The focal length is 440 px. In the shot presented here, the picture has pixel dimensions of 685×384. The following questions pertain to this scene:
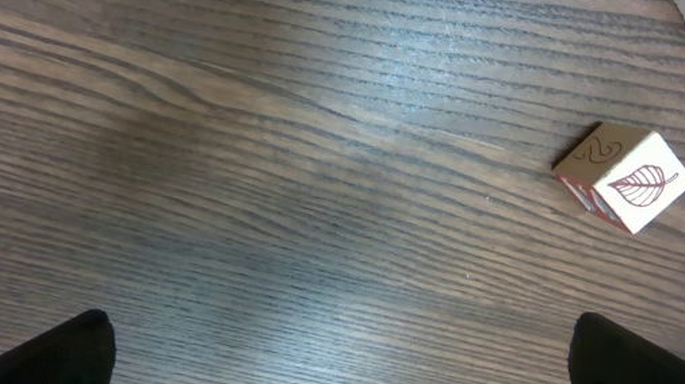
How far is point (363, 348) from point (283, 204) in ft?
0.26

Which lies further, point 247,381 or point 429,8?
point 247,381

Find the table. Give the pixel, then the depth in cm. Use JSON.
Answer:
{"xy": [241, 139], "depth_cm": 18.0}

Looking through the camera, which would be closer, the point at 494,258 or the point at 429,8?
the point at 429,8

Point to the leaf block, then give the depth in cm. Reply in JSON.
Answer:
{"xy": [632, 183], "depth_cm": 16.8}

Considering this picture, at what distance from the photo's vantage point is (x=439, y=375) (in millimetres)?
219

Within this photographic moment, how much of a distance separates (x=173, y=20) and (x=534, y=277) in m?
0.19

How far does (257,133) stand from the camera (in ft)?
0.59

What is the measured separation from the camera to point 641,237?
0.685ft

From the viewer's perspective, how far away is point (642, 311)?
0.722 feet

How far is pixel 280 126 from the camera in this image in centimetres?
18.0

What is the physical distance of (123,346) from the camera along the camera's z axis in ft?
0.65

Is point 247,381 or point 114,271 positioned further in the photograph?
point 247,381

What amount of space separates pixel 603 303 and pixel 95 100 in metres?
0.25

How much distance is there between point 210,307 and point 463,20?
0.538ft

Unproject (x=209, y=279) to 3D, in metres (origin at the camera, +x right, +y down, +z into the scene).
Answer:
(-0.059, 0.039, 0.195)

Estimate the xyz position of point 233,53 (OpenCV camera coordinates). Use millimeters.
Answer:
(-43, -55, 171)

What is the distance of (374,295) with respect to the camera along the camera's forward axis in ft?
0.67

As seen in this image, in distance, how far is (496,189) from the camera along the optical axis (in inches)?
7.70
